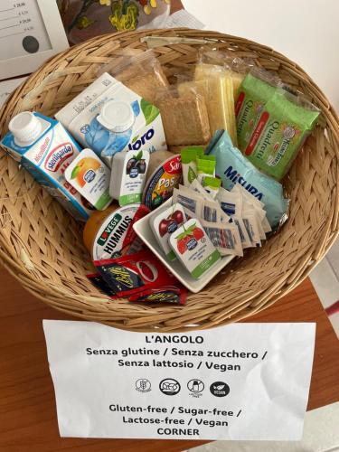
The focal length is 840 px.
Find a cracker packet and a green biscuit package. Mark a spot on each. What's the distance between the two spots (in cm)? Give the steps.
Cracker packet: at (218, 98), depth ≈ 100.2 cm
Green biscuit package: at (280, 133), depth ≈ 98.9 cm
Gap across the image ≈ 8.5 cm
Depth gap = 100.2 − 98.9 = 1.3 cm
Total distance = √(gap across the image² + depth gap²) = √(8.5² + 1.3²) = 8.6 cm
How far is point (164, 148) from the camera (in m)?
1.031
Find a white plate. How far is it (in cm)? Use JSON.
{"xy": [175, 264], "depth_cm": 96.4}
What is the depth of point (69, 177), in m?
0.950
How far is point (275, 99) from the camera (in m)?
0.993
